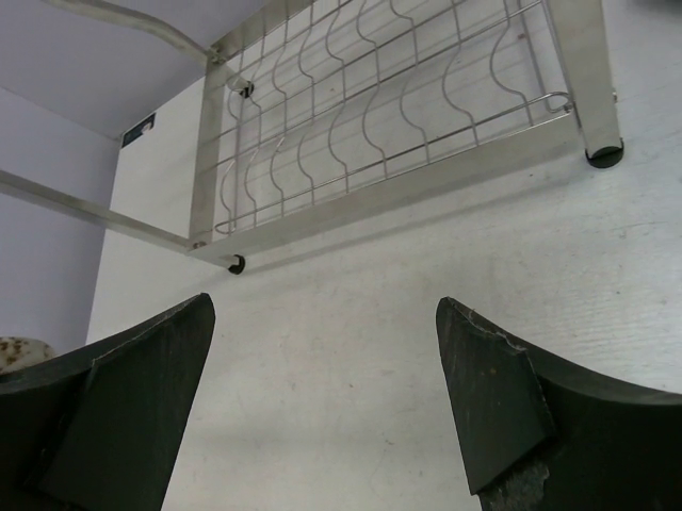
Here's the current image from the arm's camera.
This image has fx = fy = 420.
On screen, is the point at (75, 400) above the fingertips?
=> No.
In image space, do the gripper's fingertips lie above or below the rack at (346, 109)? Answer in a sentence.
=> The gripper's fingertips appear below the rack at (346, 109) in the camera image.
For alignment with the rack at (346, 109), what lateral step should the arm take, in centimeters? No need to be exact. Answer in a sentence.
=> To line the gripper up with the rack at (346, 109), it needs to move 1 cm to the right.
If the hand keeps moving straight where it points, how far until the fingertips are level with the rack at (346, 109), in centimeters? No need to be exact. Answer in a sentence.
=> Looking down the gripper's axis, the fingertips are behind the rack at (346, 109) by 34 cm.
